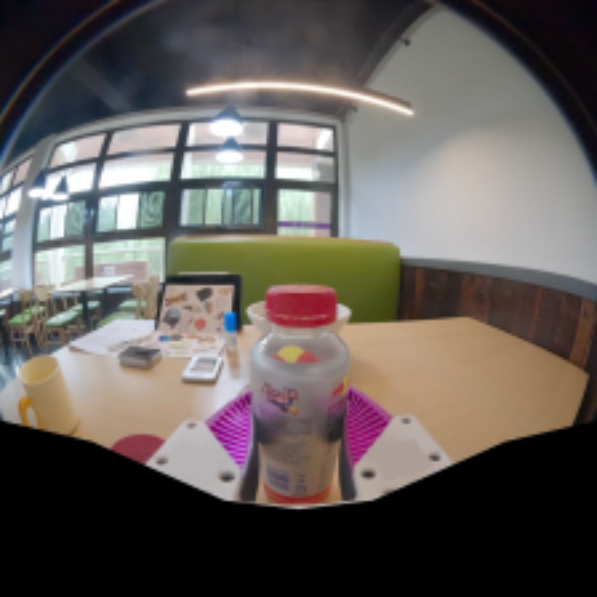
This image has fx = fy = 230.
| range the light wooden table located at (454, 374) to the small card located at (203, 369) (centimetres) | 45 |
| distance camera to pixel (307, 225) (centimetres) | 298 |
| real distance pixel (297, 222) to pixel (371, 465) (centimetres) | 306 |
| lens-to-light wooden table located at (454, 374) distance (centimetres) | 34 |
